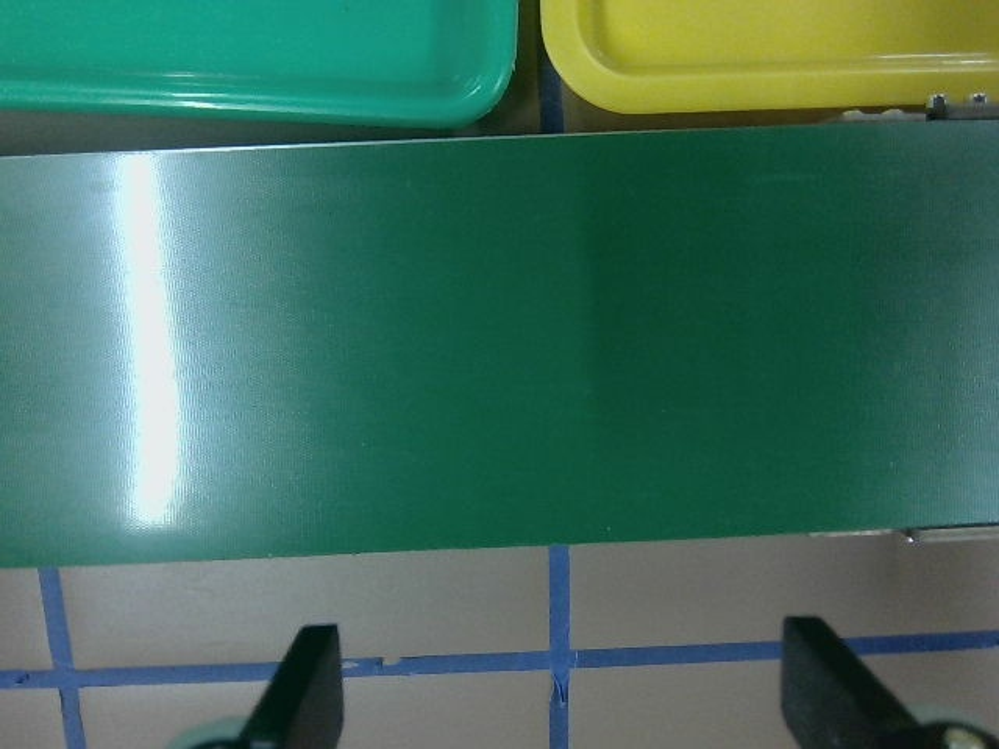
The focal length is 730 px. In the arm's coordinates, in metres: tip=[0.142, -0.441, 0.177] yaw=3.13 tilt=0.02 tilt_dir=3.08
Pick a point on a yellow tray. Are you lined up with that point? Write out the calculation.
Yellow tray: at (632, 55)
Spot straight below the gripper: (529, 494)
Error right in the picture ≈ 0.049 m
Error up in the picture ≈ 0.175 m
Picture right, in the arm's axes = (cos(yaw), sin(yaw)) = (cos(3.13), sin(3.13)) = (-1.000, 0.012)
Picture up, in the arm's axes = (-sin(yaw), cos(yaw)) = (-0.012, -1.000)
Move = error right × picture right + error up × picture up = 0.049 × (-1.000, 0.012) + 0.175 × (-0.012, -1.000) = (-0.051, -0.174) m
New position = tip + move = (0.142, -0.441) + (-0.051, -0.174) = (0.091, -0.615) m
Length of the move = √((-0.051)² + (-0.174)²) = 0.181 m
Lined up (within 0.02 m)? 0.181 ≥ 0.02, so no
